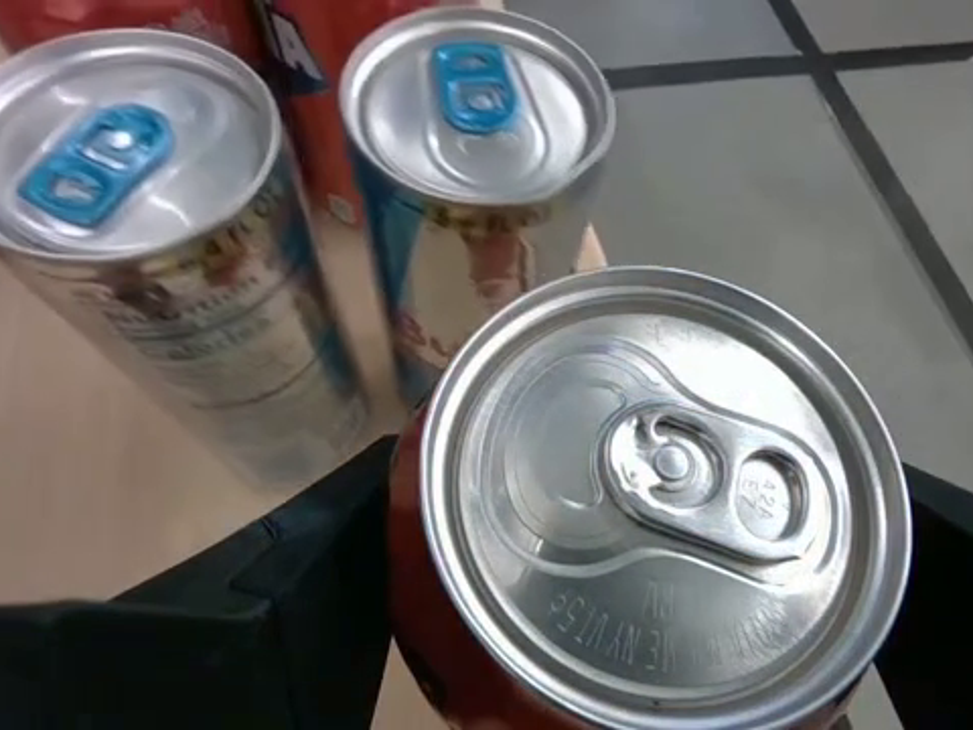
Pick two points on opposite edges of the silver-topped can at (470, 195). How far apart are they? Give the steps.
Real span: about 4.6 cm
Edges: (370, 217), (598, 168)
Apparent span = sqrt((598 - 370)^2 + (217 - 168)^2) = 233 px
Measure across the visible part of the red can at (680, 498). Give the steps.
Real span: about 6.1 cm
Edges: (392, 498), (907, 498)
Apparent span = 907 - 392 = 515 px
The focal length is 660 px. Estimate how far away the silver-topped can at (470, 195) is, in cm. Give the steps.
Distance = focal length * real span / apparent span = 660 * 4.6 / 233 = 13.0 cm
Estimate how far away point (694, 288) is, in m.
0.084
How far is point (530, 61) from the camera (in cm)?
13.5
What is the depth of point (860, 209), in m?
1.523
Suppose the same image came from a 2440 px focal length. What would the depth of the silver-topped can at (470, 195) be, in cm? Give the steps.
Distance = focal length * real span / apparent span = 2440 * 4.6 / 233 = 48.2 cm
